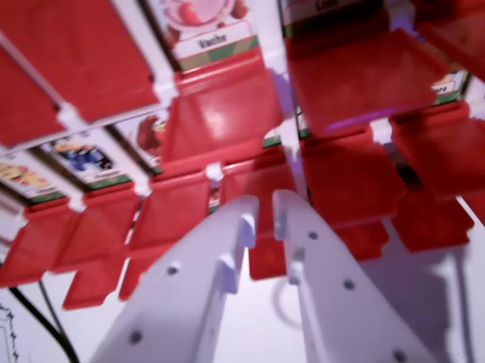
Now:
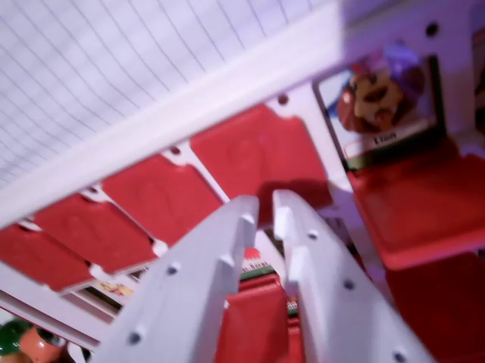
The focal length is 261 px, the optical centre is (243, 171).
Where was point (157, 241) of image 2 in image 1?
[64, 107]
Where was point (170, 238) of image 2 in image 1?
[81, 102]
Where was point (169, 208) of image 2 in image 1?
[77, 56]
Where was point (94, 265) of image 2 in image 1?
out of view
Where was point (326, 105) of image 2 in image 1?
out of view
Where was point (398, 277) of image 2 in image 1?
[314, 160]
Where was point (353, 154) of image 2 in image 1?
[293, 19]
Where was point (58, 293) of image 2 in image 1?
out of view
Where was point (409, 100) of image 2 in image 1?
out of view
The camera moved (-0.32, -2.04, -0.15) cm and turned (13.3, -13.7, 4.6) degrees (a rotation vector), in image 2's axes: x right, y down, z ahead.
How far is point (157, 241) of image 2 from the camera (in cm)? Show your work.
Match in image 1: (64, 107)
Lens distortion: small
With the camera's turn undone = (64, 107) rotated by (-13.3, 13.7, -4.6) degrees = (145, 183)
Parallax in y = 183 - 241 = -58 px
Pixels from centre = 183 - 171 = 12 px
Depth = (focal length × move down - pixels from centre × move ahead) / parallax = (261 × (-2.04) - 12 × (-0.15)) / (-58) = (-532.44 - (-1.8)) / (-58) = -530.64 / (-58) = 9.1 cm
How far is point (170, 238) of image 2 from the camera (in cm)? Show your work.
Match in image 1: (81, 102)
Lens distortion: small
With the camera's turn undone = (81, 102) rotated by (-13.3, 13.7, -4.6) degrees = (159, 177)
Parallax in y = 177 - 238 = -61 px
Pixels from centre = 177 - 171 = 6 px
Depth = (focal length × move down - pixels from centre × move ahead) / parallax = (261 × (-2.04) - 6 × (-0.15)) / (-61) = (-532.44 - (-0.9)) / (-61) = -531.54 / (-61) = 8.7 cm
